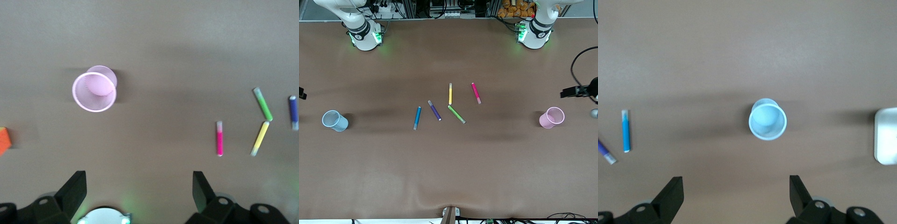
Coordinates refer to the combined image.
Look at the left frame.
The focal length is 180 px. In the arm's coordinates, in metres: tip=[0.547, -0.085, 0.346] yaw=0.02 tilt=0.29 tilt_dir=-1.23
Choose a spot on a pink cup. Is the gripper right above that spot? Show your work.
Pink cup: at (93, 91)
Where the gripper would land: (134, 90)
Offset right in the picture ≈ -0.107 m
Offset up in the picture ≈ 0.004 m
Picture right, in the arm's axes = (cos(yaw), sin(yaw)) = (cos(0.02), sin(0.02)) = (1.000, 0.020)
Picture up, in the arm's axes = (-sin(yaw), cos(yaw)) = (-0.020, 1.000)
Move = offset right × picture right + offset up × picture up = -0.107 × (1.000, 0.020) + 0.004 × (-0.020, 1.000) = (-0.107, 0.002) m
Goal = tip + move = (0.547, -0.085) + (-0.107, 0.002) = (0.440, -0.083) m
Distance to move = √((-0.107)² + 0.002²) = 0.107 m
Lined up (within 0.02 m)? 0.107 ≥ 0.02, so no
